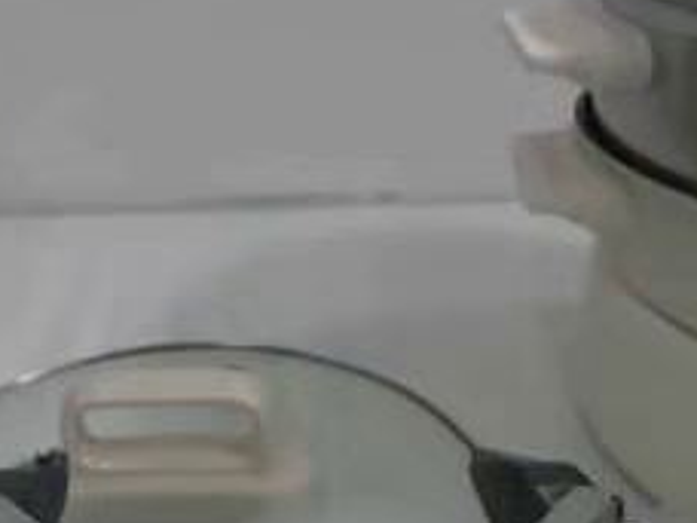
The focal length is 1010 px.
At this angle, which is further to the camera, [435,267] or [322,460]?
[435,267]

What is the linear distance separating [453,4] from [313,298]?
0.24 meters

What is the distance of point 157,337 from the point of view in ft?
1.90

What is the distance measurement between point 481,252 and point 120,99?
11.10 inches

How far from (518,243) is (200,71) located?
10.01 inches

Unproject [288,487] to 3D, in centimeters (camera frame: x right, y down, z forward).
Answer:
(-2.6, 9.3, 41.7)

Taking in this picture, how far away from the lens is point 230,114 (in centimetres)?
73.4

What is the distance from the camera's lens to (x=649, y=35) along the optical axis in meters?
0.38

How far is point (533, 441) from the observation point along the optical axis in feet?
1.62

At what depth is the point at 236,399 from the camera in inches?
15.88

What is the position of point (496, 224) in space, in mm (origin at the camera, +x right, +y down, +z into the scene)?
(101, -26, 724)

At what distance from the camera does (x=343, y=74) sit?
72.6 centimetres

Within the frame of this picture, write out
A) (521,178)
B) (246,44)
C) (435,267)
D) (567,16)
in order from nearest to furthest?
(567,16) → (521,178) → (435,267) → (246,44)

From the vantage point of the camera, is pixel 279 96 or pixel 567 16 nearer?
pixel 567 16

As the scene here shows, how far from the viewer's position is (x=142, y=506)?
1.447 ft

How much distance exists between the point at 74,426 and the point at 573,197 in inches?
8.88

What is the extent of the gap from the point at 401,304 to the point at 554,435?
151mm

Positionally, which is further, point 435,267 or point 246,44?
point 246,44

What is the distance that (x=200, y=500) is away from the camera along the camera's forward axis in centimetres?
44.6

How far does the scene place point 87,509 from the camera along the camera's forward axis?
17.26 inches

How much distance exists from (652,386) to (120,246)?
0.40 m

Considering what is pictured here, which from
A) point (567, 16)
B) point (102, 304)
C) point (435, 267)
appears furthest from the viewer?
point (435, 267)

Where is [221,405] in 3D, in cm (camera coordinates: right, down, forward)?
(-5.2, 5.8, 40.4)
